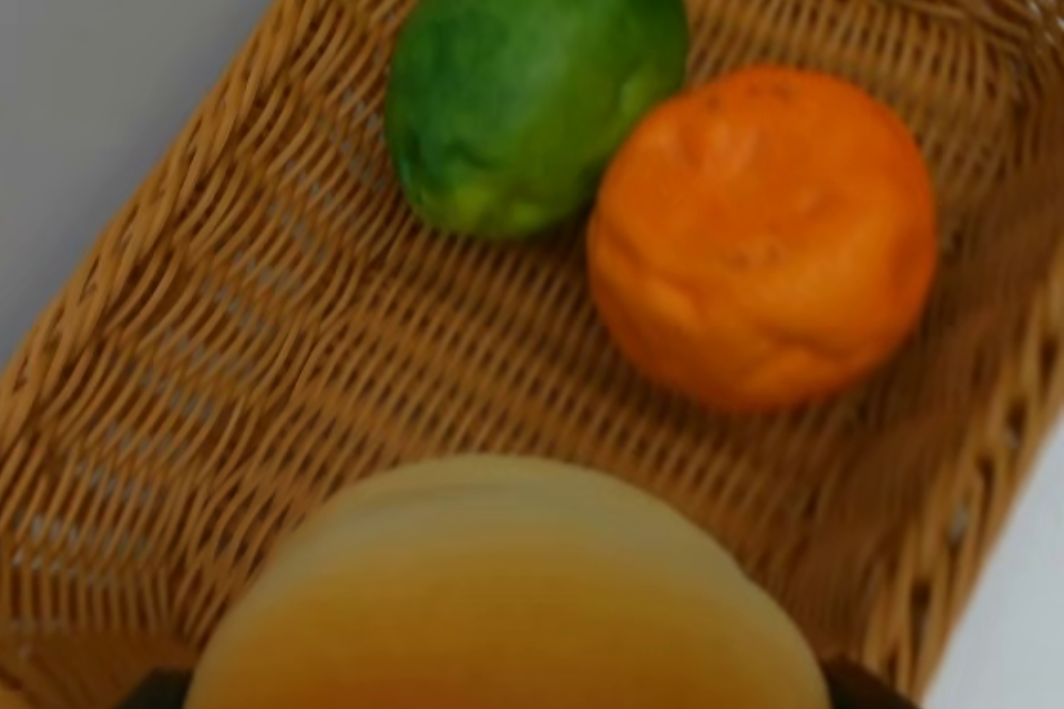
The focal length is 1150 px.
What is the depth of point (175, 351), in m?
0.28
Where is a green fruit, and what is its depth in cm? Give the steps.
Location: (530, 65)
Edge pixels: (387, 100), (660, 100)
Size in the image = 660 - 387 = 273 px
True size ≈ 6.1 cm
Distance = focal length · true size / size in the image = 1150 · 6.1 / 273 = 25.7 cm
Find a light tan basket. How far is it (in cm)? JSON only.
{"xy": [264, 340], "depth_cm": 29.3}
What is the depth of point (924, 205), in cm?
23.5
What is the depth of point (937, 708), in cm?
25.1
